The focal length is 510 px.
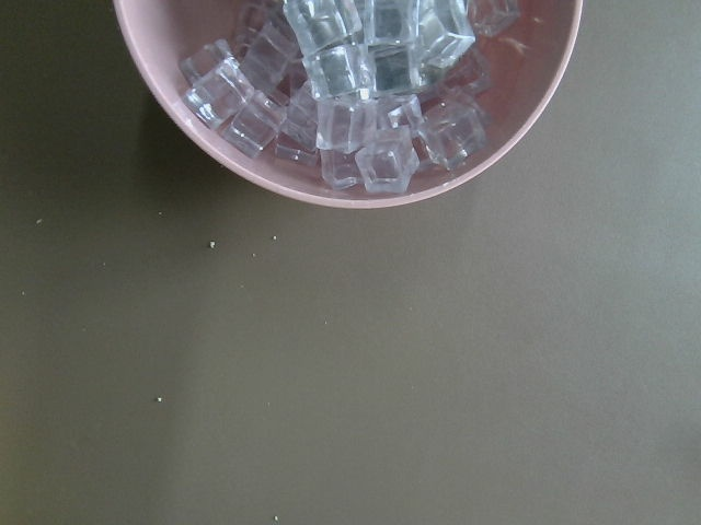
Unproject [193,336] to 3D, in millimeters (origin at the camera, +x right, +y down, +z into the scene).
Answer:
(-97, 46, 310)

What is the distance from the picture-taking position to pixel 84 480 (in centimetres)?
30.8

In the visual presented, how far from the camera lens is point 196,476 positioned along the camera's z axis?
0.32 metres

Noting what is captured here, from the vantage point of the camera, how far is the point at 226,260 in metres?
0.31

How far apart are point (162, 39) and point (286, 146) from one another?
2.91 inches

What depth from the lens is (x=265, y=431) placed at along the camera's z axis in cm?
32.0

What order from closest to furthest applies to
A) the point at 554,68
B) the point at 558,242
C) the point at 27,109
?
the point at 554,68 < the point at 27,109 < the point at 558,242

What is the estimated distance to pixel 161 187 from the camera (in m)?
0.30

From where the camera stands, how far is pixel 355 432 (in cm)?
32.7

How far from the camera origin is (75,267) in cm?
29.9

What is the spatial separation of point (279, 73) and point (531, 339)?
0.23 metres

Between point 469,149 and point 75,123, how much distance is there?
224 millimetres

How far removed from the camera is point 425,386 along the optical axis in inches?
13.00

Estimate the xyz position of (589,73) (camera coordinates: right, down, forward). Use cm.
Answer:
(15.4, -12.1, 32.7)

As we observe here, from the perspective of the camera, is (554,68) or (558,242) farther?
(558,242)

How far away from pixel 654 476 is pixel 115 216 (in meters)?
0.40

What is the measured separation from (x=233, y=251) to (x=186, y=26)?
4.92 inches

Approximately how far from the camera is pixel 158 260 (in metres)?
0.30

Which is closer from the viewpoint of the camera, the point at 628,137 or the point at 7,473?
the point at 7,473

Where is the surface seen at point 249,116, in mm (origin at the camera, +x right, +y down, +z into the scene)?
(-50, -70, 244)

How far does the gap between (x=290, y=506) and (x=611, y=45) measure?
364mm

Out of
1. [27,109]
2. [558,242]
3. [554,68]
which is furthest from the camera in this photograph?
[558,242]

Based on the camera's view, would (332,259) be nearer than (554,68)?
No
